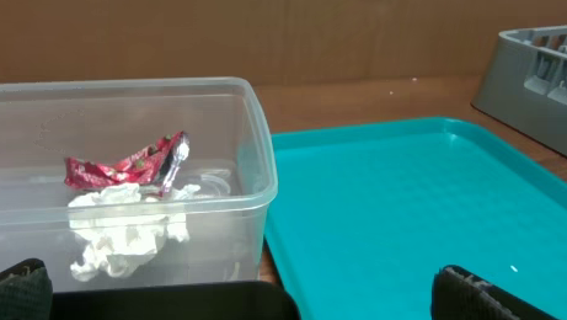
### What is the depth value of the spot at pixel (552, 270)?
33.3 cm, roughly.

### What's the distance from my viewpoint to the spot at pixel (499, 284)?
Around 31.6 cm.

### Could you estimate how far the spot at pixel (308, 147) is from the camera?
46.1 cm, roughly.

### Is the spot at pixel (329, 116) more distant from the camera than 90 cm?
no

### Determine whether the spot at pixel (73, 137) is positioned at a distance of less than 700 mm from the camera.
yes

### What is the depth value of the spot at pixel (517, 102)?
56.2 cm or so.

